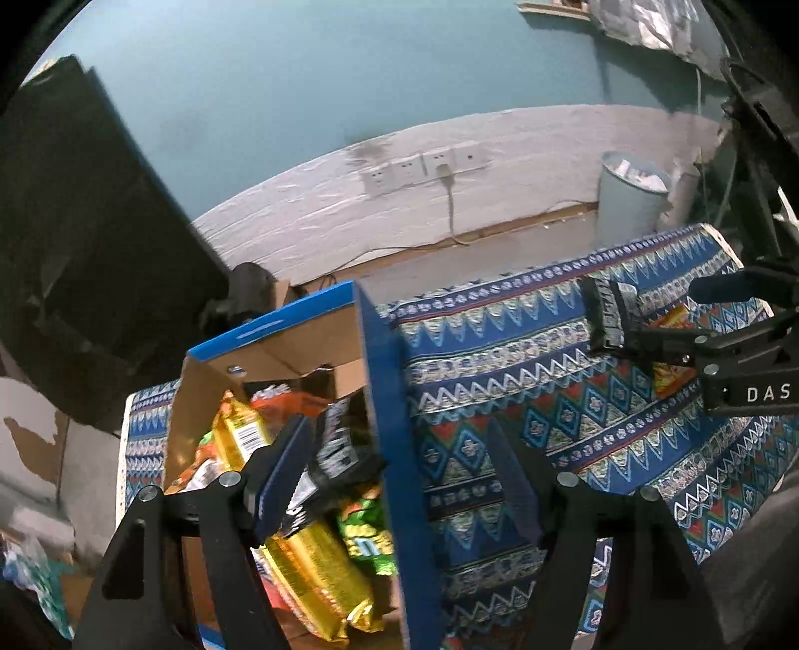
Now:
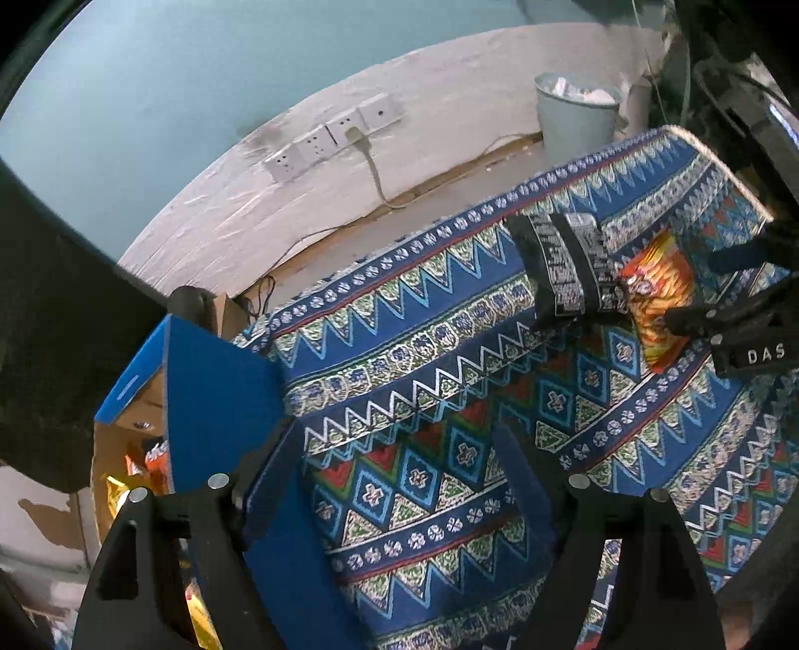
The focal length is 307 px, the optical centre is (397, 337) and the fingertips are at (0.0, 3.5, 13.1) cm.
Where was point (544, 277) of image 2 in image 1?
[600, 321]
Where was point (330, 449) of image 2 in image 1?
[442, 411]
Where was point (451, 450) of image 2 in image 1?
[527, 424]
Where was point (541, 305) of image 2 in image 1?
[595, 339]
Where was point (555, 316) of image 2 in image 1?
[604, 348]
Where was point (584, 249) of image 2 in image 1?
[627, 308]
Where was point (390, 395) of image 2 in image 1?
[489, 381]
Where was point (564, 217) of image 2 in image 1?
[616, 284]
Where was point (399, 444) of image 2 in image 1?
[491, 416]
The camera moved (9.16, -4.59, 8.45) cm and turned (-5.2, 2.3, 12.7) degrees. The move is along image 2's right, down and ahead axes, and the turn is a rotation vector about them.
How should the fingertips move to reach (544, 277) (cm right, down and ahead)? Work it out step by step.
In image 1: (600, 321)
Lens distortion: too large to triangulate
Estimated depth ≈ 19.8 cm
Right of the camera ≈ 10.4 cm
Down from the camera ≈ -4.3 cm
From the fingertips = (right, down, depth) − fingertips = (10.4, -4.3, 19.8) − (0.0, 3.5, 13.1) = (10.4, -7.8, 6.7) cm
Between the fingers? no
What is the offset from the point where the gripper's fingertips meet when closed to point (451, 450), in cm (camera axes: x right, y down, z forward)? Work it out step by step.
In image 1: (527, 424)
Lens distortion: small
Without the rotation = (527, 424) rotated by (5.2, -2.3, -12.7) degrees = (523, 366)
Disparity in y = 366 − 450 = -84 px
Pixels from centre = 366 − 337 = 29 px
Depth = (focal length × move down − pixels from centre × move ahead) ÷ disparity = (307 × (-4.59) − 29 × 8.45) ÷ (-84) = (-1409.13 − 245.05) ÷ (-84) = -1654.18 ÷ (-84) = 19.7 cm
Right of the camera ≈ 3.7 cm
Down from the camera ≈ 7.8 cm
From the fingertips = (right, down, depth) − fingertips = (3.7, 7.8, 19.7) − (0.0, 3.5, 13.1) = (3.7, 4.3, 6.6) cm
Between the fingers? no
